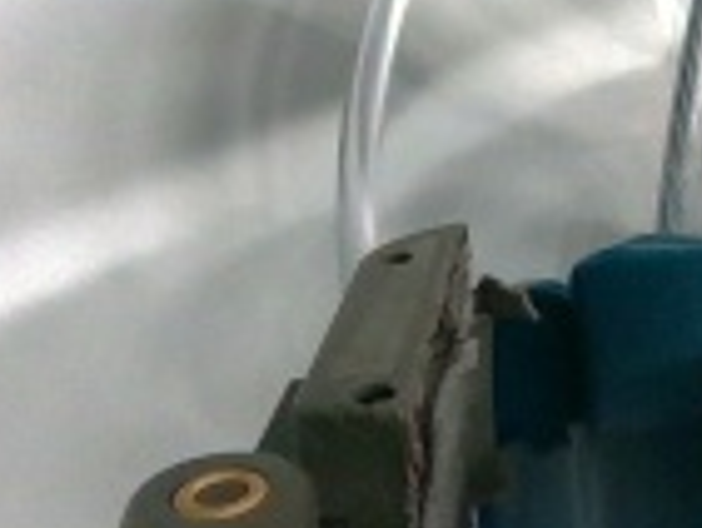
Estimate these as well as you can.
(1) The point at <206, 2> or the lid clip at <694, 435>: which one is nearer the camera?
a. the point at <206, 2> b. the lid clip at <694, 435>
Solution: b.
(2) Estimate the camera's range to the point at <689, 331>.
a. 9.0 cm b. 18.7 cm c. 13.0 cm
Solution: a.
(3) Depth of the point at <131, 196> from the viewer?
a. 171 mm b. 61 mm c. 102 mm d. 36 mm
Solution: a.
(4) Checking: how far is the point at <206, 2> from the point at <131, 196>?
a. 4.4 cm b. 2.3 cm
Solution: a.
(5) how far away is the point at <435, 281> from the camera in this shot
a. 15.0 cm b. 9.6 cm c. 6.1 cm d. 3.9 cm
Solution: b.
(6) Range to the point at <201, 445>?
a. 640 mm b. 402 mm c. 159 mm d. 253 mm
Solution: c.
